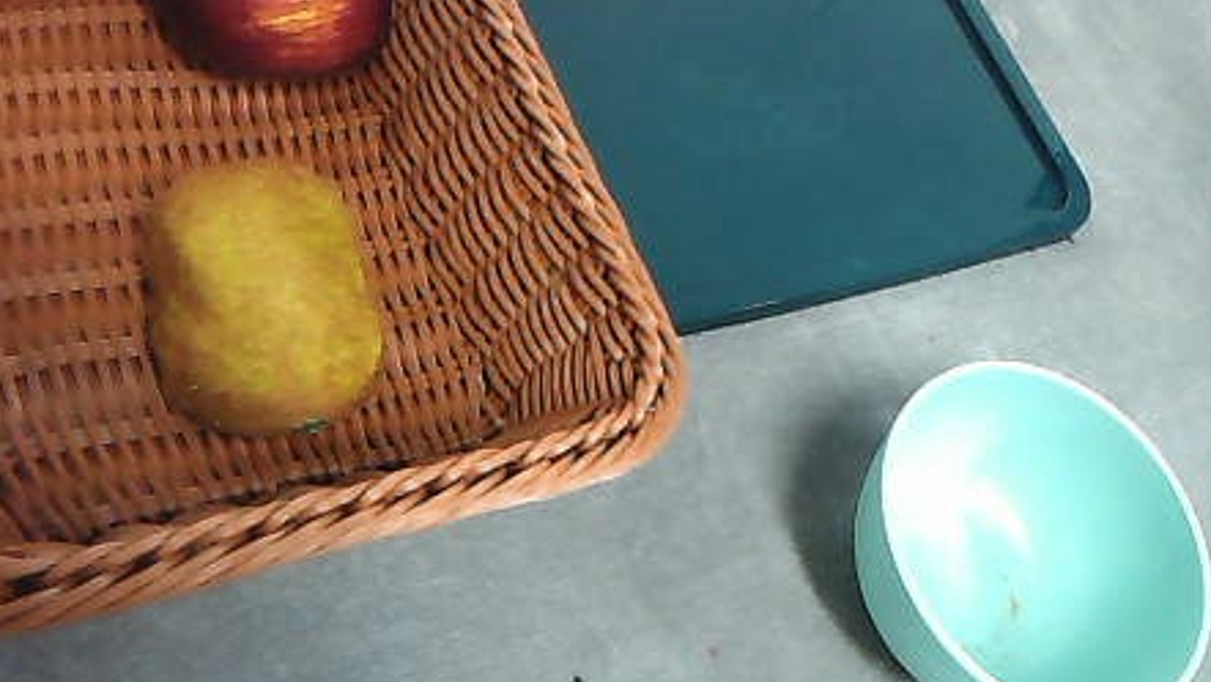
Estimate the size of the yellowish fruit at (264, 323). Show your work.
Physical size ≈ 6.7 cm
Opposite edges: (238, 165), (283, 432)
Size in pixels = √((283 - 238)² + (432 - 165)²) = 271 px
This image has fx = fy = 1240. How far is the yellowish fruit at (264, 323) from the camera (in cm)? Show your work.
Distance = focal length · physical size / size in pixels = 1240 · 6.7 / 271 = 30.7 cm
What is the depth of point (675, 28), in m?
0.475
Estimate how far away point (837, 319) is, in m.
0.455
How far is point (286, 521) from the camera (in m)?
0.274
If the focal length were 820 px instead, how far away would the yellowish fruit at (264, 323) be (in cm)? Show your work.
Distance = focal length · physical size / size in pixels = 820 · 6.7 / 271 = 20.3 cm
